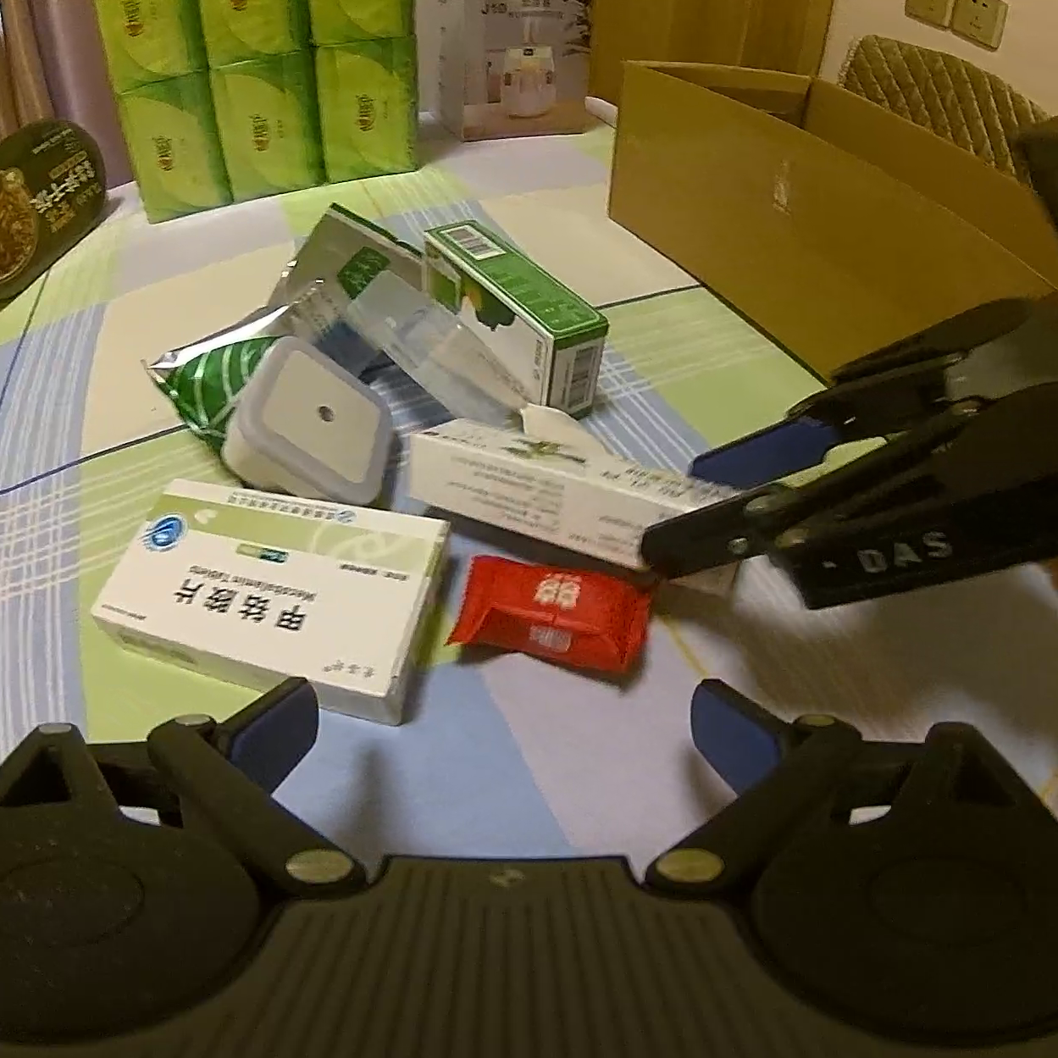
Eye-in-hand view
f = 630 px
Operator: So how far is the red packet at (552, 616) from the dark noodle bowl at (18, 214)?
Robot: 53.1 centimeters
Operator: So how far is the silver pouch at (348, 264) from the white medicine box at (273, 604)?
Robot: 19.0 centimeters
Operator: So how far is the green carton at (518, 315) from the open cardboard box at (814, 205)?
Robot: 17.2 centimeters
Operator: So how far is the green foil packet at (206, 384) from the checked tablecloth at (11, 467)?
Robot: 14.8 centimeters
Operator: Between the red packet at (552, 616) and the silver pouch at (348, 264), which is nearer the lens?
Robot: the red packet
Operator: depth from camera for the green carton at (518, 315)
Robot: 25.6 centimeters
